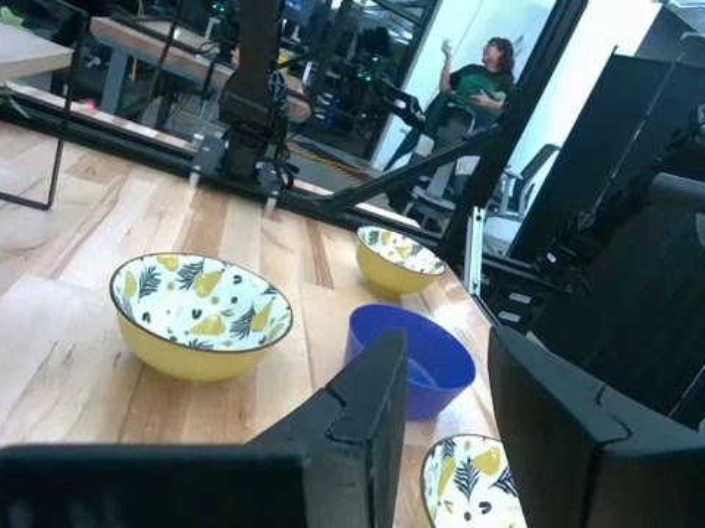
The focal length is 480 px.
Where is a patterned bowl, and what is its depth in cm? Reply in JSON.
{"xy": [204, 313], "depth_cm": 38.5}
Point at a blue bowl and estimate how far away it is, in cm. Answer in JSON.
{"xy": [442, 371], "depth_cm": 46.1}
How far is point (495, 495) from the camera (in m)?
0.33
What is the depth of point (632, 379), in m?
2.51
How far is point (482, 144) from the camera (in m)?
0.77
